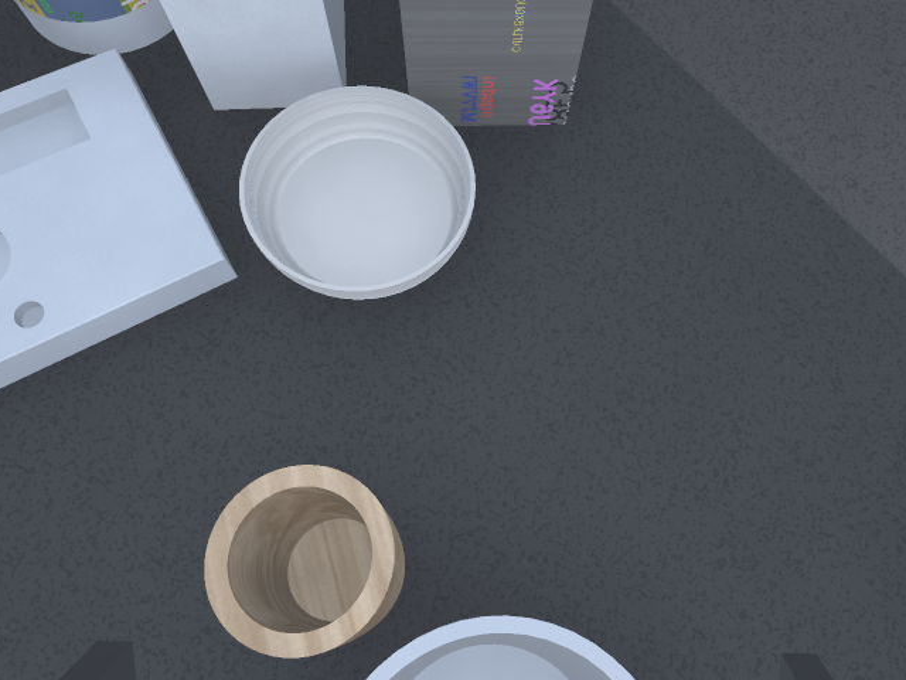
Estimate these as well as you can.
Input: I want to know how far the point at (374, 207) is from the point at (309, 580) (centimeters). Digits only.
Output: 10.9
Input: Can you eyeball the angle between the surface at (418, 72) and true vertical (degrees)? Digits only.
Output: 0
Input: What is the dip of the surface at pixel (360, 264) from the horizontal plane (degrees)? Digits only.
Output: 0
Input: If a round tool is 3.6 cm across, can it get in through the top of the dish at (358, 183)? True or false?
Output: True
